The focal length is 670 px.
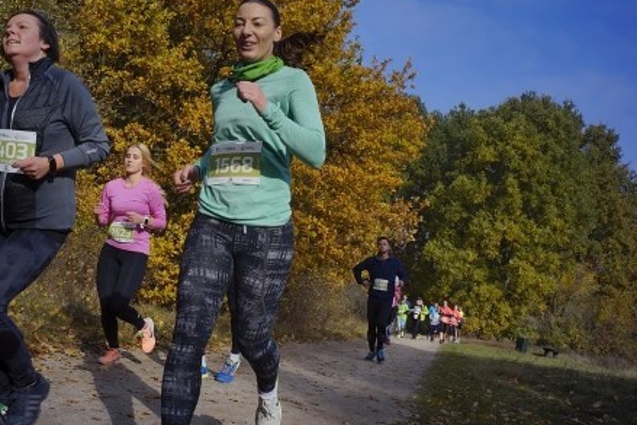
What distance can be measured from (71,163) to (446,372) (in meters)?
11.3

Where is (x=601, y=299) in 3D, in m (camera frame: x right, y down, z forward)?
(19.03, 5.87, 47.40)

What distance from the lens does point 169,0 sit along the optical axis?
16.0 m

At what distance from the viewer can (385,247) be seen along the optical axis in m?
12.7

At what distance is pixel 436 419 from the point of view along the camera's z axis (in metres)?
7.39

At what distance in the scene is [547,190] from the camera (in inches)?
1658

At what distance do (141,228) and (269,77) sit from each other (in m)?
3.82

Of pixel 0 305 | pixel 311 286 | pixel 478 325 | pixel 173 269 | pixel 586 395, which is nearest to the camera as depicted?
pixel 0 305

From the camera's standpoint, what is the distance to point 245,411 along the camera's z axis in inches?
225

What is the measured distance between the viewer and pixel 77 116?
146 inches

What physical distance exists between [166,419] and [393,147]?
17.2 m

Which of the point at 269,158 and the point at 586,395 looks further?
the point at 586,395

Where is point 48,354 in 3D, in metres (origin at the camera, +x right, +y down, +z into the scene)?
(-2.95, 1.56, 7.16)

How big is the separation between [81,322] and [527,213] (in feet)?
121

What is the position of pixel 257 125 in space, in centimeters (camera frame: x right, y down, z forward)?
(-32, -45, 346)

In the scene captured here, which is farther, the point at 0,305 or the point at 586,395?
the point at 586,395

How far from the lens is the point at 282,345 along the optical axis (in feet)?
47.2

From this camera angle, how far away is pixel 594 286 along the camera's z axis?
156 ft

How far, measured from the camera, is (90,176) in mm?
14145

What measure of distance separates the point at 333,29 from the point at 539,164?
28564 millimetres

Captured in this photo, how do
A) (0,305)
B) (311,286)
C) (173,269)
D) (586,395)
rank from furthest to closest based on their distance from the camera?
(311,286), (173,269), (586,395), (0,305)

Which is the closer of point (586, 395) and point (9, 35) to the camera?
point (9, 35)

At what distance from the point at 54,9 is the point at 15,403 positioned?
12.1 meters
